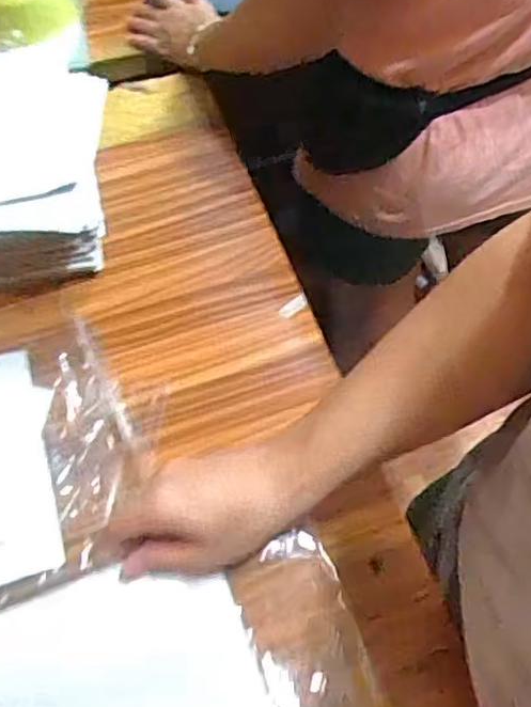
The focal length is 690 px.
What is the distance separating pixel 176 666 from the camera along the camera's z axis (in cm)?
47.8

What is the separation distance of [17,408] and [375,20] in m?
0.454

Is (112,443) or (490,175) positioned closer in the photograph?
(112,443)

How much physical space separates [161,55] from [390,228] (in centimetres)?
34.4

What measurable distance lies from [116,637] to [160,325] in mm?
265

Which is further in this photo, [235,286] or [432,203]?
[432,203]

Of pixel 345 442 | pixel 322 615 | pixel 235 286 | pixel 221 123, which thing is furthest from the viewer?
pixel 221 123

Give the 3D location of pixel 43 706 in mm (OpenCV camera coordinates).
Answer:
(-150, 238, 474)

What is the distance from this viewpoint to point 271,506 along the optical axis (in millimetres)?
451

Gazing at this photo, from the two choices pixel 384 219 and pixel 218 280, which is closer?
pixel 218 280

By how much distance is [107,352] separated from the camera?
61.6 centimetres

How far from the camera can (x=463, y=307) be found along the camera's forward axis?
0.404 m

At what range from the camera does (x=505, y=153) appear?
2.470 ft

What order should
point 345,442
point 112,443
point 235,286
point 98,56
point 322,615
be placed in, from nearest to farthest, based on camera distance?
1. point 345,442
2. point 322,615
3. point 112,443
4. point 235,286
5. point 98,56

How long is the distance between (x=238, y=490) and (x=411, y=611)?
156mm

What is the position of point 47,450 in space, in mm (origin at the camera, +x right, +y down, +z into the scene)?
(-177, 78, 565)

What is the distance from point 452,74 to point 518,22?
0.073 meters

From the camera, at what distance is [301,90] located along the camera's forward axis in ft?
2.185

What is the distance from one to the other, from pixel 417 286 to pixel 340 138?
28.9 cm

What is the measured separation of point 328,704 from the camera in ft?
1.510

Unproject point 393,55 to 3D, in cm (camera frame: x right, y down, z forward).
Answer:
(11.9, -27.8, 62.8)

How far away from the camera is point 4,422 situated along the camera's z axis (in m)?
0.575

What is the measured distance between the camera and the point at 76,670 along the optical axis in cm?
48.3
